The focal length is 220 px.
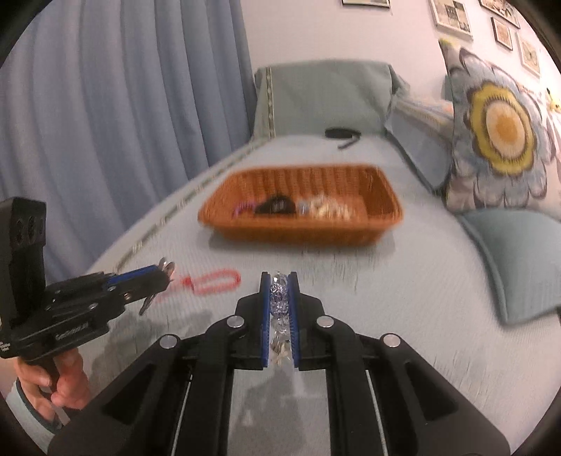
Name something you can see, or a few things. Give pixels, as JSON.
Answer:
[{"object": "sparkly silver chain", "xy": [279, 298]}, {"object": "orange woven basket", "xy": [301, 213]}]

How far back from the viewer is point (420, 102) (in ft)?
2.06

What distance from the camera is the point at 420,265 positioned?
0.26m

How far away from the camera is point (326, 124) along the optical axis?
105.6 centimetres

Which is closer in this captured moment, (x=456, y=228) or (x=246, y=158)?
(x=456, y=228)

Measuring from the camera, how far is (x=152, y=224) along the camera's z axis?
0.45 metres

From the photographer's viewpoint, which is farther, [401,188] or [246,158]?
[246,158]

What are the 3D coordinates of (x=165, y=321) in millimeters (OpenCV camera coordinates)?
(-146, 118, 228)

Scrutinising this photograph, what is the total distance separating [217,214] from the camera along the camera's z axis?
0.34m

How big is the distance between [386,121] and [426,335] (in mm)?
1092

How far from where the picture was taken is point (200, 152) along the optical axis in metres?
0.84

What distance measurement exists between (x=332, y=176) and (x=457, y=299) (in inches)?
12.07

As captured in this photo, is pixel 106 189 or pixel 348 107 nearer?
pixel 106 189

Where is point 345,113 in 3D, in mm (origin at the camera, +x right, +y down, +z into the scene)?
(349, -613, 1002)

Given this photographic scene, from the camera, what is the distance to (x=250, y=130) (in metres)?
1.26

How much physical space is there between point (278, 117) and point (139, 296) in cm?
120.0

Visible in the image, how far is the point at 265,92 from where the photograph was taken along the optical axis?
42.71 inches

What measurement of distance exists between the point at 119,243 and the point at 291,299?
51.2cm
